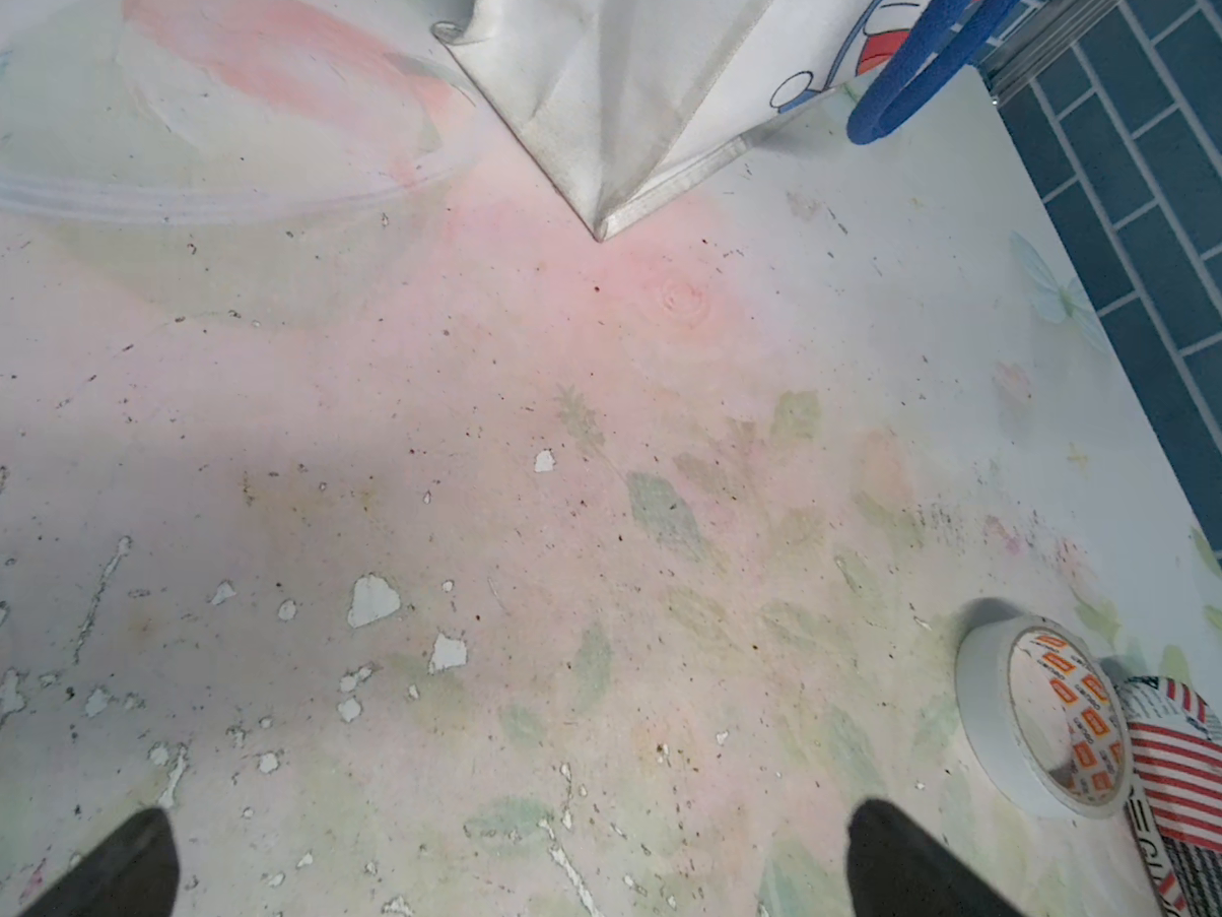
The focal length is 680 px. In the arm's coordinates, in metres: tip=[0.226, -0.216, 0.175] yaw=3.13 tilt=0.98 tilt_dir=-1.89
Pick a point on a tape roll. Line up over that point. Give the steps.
Tape roll: at (1037, 698)
Spot straight below the gripper: (314, 790)
Offset right in the picture ≈ 0.392 m
Offset up in the picture ≈ 0.039 m
Picture right, in the arm's axes = (cos(yaw), sin(yaw)) = (cos(3.13), sin(3.13)) = (-1.000, 0.012)
Picture up, in the arm's axes = (-sin(yaw), cos(yaw)) = (-0.012, -1.000)
Move = offset right × picture right + offset up × picture up = 0.392 × (-1.000, 0.012) + 0.039 × (-0.012, -1.000) = (-0.392, -0.034) m
New position = tip + move = (0.226, -0.216) + (-0.392, -0.034) = (-0.166, -0.250) m
Length of the move = √((-0.392)² + (-0.034)²) = 0.393 m
Lined up before moving (within 0.02 m)? 0.393 ≥ 0.02, so no
